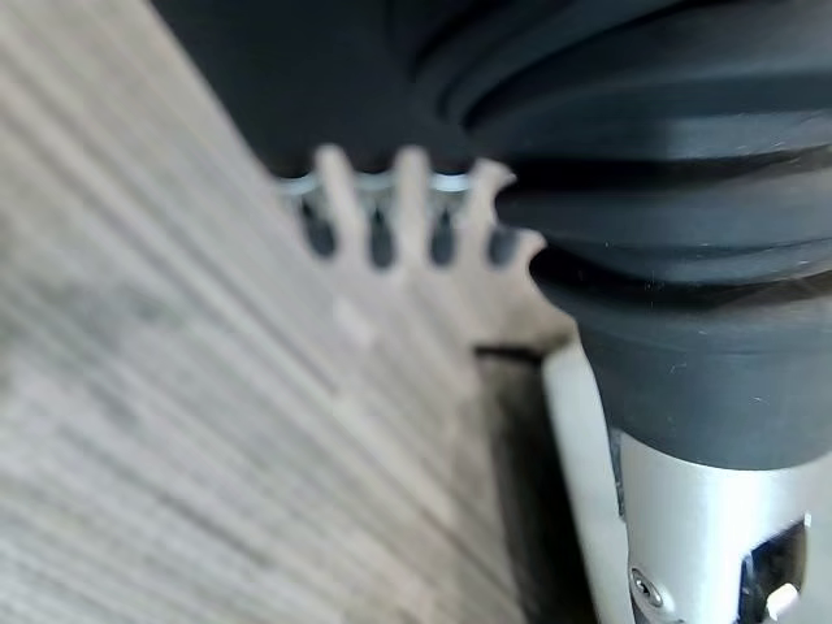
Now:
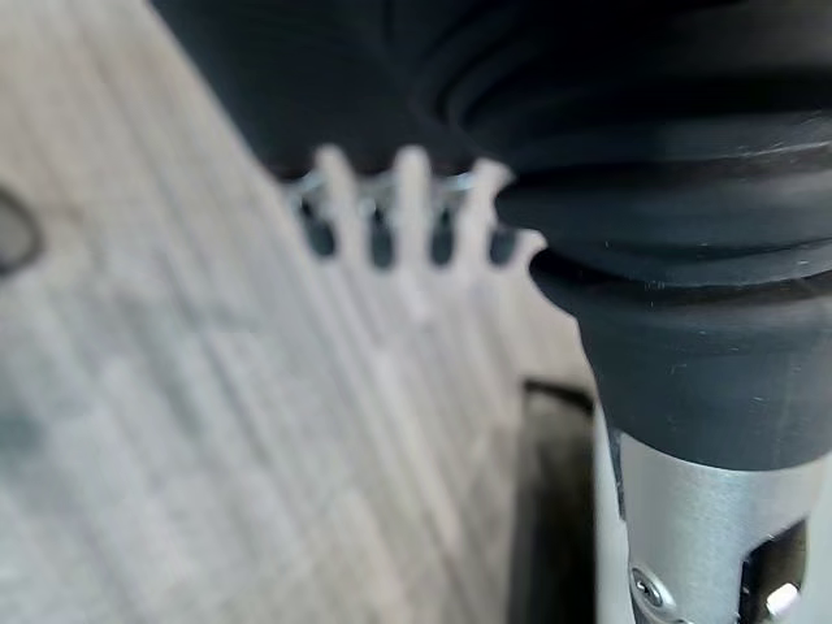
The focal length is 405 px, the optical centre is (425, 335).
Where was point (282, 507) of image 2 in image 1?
[300, 586]
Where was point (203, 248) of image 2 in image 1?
[115, 398]
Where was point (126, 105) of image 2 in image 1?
out of view
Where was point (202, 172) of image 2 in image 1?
[72, 311]
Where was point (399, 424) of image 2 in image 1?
[377, 452]
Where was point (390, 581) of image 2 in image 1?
[409, 581]
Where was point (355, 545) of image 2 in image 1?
[372, 574]
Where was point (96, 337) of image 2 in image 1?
[49, 555]
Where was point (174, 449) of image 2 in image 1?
[180, 604]
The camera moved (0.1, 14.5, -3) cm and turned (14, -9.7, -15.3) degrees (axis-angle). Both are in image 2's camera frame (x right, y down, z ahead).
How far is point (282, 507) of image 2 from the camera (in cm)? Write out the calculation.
Same point in image 1: (300, 586)
Lens distortion: small
Without the rotation = (300, 586) rotated by (-14, 9.7, 15.3) degrees = (272, 686)
Shift in y = 686 - 507 = 179 px
Pixels from centre = 686 - 335 = 351 px
Depth = (focal length * move down - pixels from centre * move ahead) / shift = (405 * 14.5 - 351 * (-3)) / 179 = (5872.5 - (-1053)) / 179 = 6925.5 / 179 = 38.7 cm
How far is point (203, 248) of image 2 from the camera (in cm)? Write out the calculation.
Same point in image 1: (115, 398)
Lens distortion: small
Without the rotation = (115, 398) rotated by (-14, 9.7, 15.3) degrees = (184, 419)
Shift in y = 419 - 248 = 171 px
Pixels from centre = 419 - 335 = 84 px
Depth = (focal length * move down - pixels from centre * move ahead) / shift = (405 * 14.5 - 84 * (-3)) / 171 = (5872.5 - (-252)) / 171 = 6124.5 / 171 = 35.8 cm
